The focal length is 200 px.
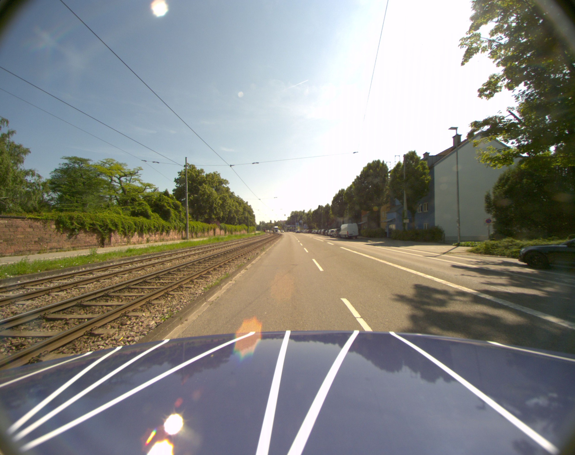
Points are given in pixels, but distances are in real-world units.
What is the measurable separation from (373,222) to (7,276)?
42665 millimetres

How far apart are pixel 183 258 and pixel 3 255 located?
8.35 m

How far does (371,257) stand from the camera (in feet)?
36.7

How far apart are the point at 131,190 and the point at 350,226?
40.7m

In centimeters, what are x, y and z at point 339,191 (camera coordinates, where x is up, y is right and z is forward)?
(1082, 1442, 5710)

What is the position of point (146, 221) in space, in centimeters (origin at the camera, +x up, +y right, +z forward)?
(86, -1431, 2037)

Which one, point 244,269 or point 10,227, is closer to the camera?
point 244,269

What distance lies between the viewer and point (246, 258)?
478 inches

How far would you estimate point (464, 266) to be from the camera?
29.5 feet

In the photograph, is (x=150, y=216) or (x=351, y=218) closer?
(x=150, y=216)

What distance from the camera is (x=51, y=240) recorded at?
12.2 meters

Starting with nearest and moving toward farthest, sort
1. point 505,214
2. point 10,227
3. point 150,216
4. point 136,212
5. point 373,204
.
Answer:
point 10,227 → point 505,214 → point 136,212 → point 150,216 → point 373,204

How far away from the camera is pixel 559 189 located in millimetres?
12235

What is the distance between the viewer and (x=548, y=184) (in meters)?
12.5

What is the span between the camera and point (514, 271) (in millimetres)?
7912

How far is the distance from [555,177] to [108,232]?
101ft

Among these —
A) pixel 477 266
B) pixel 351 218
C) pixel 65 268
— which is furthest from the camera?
pixel 351 218

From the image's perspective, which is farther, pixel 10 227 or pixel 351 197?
pixel 351 197

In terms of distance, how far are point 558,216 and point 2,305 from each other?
24704 mm

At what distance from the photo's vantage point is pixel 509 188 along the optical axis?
45.7 ft

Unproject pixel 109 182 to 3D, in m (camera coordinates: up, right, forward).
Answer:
(7.80, -29.45, 33.26)

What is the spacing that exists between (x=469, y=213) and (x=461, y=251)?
48.2 feet

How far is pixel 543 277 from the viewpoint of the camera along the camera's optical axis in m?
6.95
